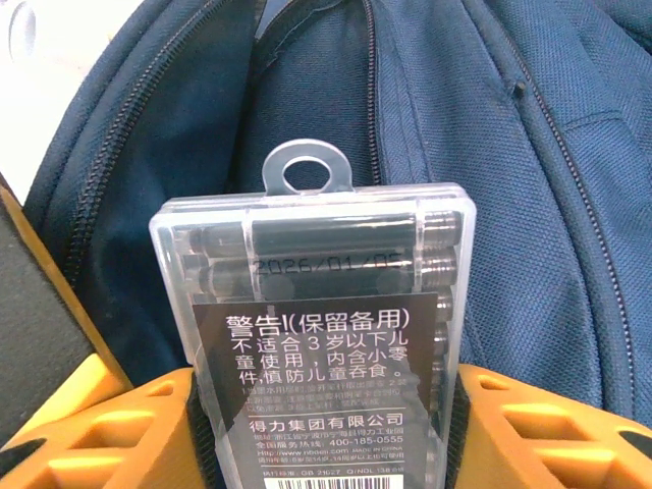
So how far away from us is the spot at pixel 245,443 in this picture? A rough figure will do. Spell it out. Eighty-six millimetres
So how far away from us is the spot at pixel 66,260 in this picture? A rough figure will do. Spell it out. Ninety-three millimetres
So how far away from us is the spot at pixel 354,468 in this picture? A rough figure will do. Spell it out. Ninety millimetres
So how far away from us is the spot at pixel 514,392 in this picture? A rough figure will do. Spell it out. Seventy-four millimetres
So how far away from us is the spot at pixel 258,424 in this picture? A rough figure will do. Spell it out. Eighty-four millimetres
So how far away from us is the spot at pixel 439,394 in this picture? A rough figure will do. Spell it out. Eighty-one millimetres
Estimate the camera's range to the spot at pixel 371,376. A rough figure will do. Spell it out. Seventy-nine millimetres
